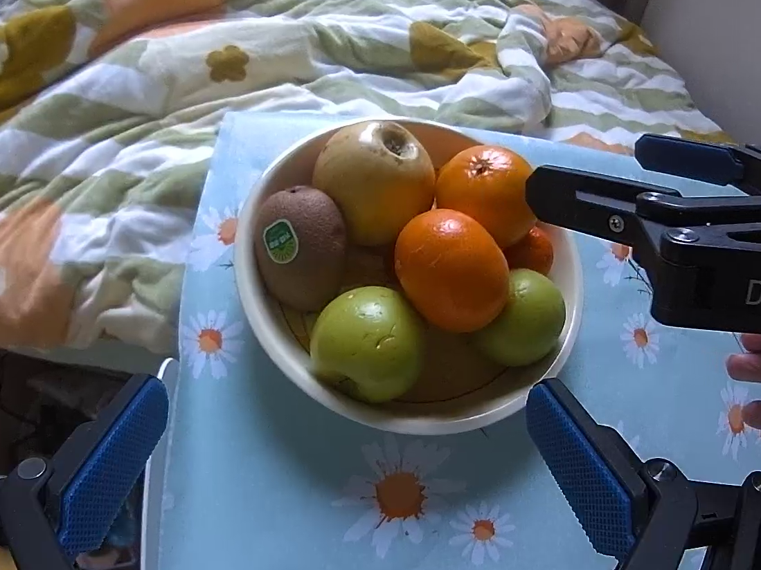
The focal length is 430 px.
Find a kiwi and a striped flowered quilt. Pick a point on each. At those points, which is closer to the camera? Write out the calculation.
Kiwi: at (300, 225), depth ~ 20.5 cm
Striped flowered quilt: at (14, 200), depth ~ 46.8 cm
Depths: 20.5 < 46.8
Answer: kiwi
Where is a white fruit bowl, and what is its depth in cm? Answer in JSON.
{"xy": [461, 390], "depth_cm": 21.4}
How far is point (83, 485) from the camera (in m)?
0.063
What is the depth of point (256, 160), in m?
0.292
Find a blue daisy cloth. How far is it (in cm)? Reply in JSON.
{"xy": [338, 562], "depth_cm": 17.1}
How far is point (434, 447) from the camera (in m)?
0.206
